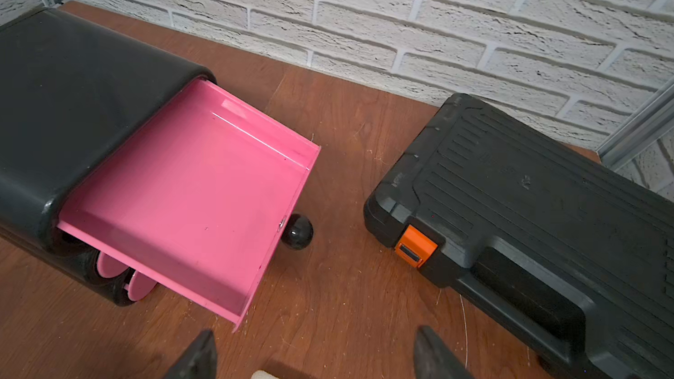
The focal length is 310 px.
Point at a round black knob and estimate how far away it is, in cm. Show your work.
Pixel: (297, 234)
Edge pixels: (291, 247), (306, 217)
Span in the image = √((306 − 291)² + (247 − 217)²) = 34 px
Actual span ≈ 2.8 cm
Distance from the camera = focal length × actual span / span in the image = 310 × 2.8 / 34 = 25.5 cm
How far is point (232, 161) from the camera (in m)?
0.299
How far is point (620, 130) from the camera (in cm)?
50.4
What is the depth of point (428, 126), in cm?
43.3
